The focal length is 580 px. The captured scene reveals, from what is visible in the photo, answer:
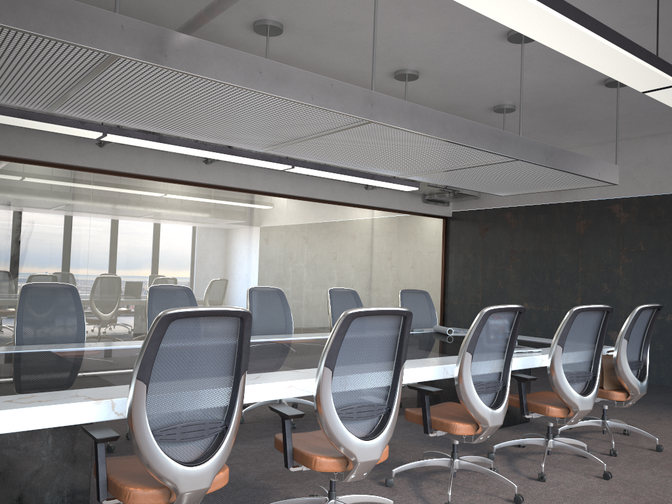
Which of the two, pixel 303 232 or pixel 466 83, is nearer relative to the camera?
pixel 466 83

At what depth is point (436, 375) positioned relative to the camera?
3650 mm

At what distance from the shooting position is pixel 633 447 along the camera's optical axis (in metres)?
4.67

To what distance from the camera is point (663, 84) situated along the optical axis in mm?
3325

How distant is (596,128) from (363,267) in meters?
3.96

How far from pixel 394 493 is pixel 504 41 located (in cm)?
375

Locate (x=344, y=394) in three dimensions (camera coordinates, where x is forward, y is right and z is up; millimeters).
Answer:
(2739, 42, -672)

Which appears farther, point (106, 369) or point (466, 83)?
point (466, 83)

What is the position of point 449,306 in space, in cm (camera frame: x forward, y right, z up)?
(1058, 206, -98)

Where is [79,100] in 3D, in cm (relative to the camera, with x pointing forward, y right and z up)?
(357, -158, 93)

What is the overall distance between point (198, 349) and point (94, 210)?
204 inches

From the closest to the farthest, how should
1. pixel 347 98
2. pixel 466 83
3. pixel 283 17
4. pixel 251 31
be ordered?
pixel 347 98 < pixel 283 17 < pixel 251 31 < pixel 466 83

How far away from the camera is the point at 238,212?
317 inches

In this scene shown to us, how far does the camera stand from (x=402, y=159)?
5.03 meters

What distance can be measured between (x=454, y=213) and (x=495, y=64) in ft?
17.1

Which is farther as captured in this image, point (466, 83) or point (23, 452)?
point (466, 83)

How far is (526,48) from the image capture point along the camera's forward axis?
513 cm

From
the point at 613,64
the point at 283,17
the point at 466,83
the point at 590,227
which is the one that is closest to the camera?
the point at 613,64

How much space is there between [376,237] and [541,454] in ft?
18.4

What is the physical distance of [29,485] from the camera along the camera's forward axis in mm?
2792

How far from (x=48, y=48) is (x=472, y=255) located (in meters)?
8.44

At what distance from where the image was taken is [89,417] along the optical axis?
236cm

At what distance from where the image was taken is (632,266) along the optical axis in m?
8.07
